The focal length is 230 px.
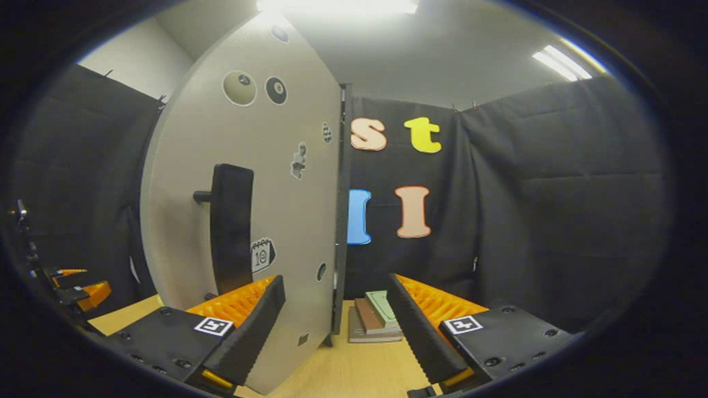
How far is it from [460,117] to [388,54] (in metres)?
0.612

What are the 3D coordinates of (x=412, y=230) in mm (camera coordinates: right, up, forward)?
(267, -163, 963)

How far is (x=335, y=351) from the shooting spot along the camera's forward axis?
55.2cm

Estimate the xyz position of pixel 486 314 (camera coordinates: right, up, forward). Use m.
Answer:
(0.066, -0.062, 0.077)

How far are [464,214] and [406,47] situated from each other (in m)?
1.169

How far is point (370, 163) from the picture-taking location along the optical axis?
3.182ft

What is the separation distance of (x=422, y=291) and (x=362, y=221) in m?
0.815

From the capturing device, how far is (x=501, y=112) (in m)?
0.756

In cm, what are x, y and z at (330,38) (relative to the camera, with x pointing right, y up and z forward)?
(-11.8, 114.6, 101.9)

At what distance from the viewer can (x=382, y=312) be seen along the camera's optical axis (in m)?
0.639

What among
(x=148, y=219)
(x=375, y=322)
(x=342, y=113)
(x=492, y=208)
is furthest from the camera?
(x=492, y=208)

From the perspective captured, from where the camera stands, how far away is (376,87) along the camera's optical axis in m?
1.065

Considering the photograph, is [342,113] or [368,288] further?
[368,288]

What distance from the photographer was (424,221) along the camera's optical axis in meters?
0.969

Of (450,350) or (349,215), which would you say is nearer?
(450,350)

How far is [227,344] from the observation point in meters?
0.058

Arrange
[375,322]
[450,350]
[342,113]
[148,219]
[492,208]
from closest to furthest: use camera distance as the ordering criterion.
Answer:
[450,350]
[148,219]
[342,113]
[375,322]
[492,208]

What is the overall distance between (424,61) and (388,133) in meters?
0.670

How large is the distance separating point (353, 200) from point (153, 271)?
85.3 cm

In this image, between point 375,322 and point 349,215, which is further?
point 349,215

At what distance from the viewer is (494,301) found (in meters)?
0.713

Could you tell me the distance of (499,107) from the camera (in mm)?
764

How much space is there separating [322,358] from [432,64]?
1705 millimetres
